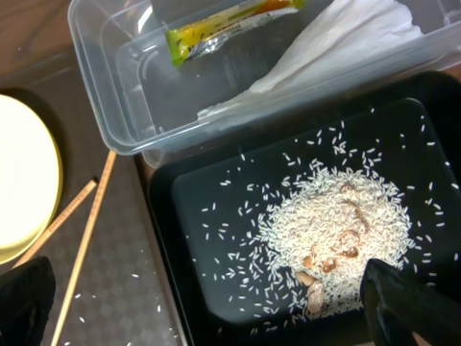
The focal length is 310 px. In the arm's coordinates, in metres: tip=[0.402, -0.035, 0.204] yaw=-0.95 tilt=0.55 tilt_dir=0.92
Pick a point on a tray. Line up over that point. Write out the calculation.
Tray: at (427, 101)
Where the gripper would land: (243, 228)
Error right in the picture ~ 0.164 m
Error up in the picture ~ 0.115 m
Picture right, in the arm's axes = (cos(yaw), sin(yaw)) = (cos(-0.95), sin(-0.95)) = (0.582, -0.813)
Picture up, in the arm's axes = (-sin(yaw), cos(yaw)) = (0.813, 0.582)
Move = error right * picture right + error up * picture up = 0.164 * (0.582, -0.813) + 0.115 * (0.813, 0.582) = (0.189, -0.066) m
Target = tip + move = (0.402, -0.035) + (0.189, -0.066) = (0.591, -0.101) m
Length of the move = sqrt(0.189**2 + (-0.066)**2) = 0.200 m
Lined up already (within 0.02 m)? 0.200 >= 0.02, so no
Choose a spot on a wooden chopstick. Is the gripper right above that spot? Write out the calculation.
Wooden chopstick: at (109, 163)
Where the gripper would land: (243, 228)
Error right in the picture ~ -0.140 m
Error up in the picture ~ 0.064 m
Picture right, in the arm's axes = (cos(yaw), sin(yaw)) = (cos(-0.95), sin(-0.95)) = (0.582, -0.813)
Picture up, in the arm's axes = (-sin(yaw), cos(yaw)) = (0.813, 0.582)
Move = error right * picture right + error up * picture up = -0.140 * (0.582, -0.813) + 0.064 * (0.813, 0.582) = (-0.029, 0.151) m
Target = tip + move = (0.402, -0.035) + (-0.029, 0.151) = (0.373, 0.116) m
Length of the move = sqrt((-0.029)**2 + 0.151**2) = 0.154 m
Lined up (within 0.02 m)? 0.154 >= 0.02, so no
